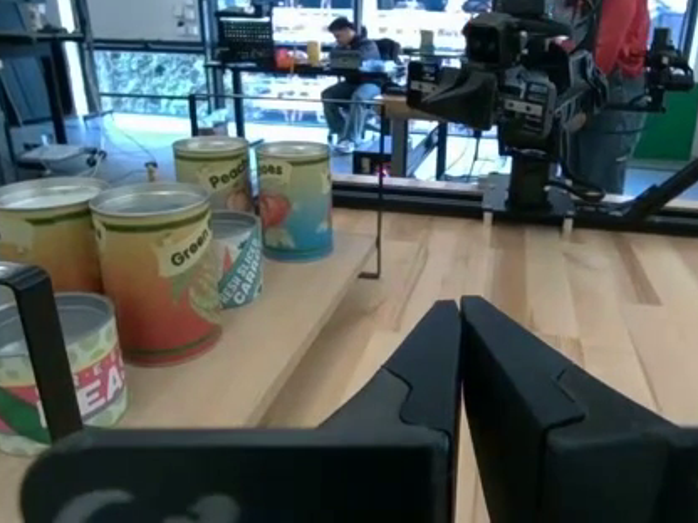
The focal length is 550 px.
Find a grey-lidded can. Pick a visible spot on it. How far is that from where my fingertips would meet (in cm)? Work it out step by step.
Where the fingertips would meet: at (456, 321), depth ≈ 11.0 cm
Grey-lidded can: at (235, 227), depth ≈ 42.8 cm
Ahead = object depth - fingertip depth = 42.8 - 11.0 = 31.8 cm
Right of the fingertips ≈ -14.4 cm
Down from the fingertips ≈ -1.8 cm
Distance = √(ahead² + right² + down²) = √(31.8² + (-14.4)² + (-1.8)²) = 35.0 cm
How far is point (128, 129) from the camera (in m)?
4.40
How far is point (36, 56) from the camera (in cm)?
364.9
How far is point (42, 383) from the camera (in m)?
0.16
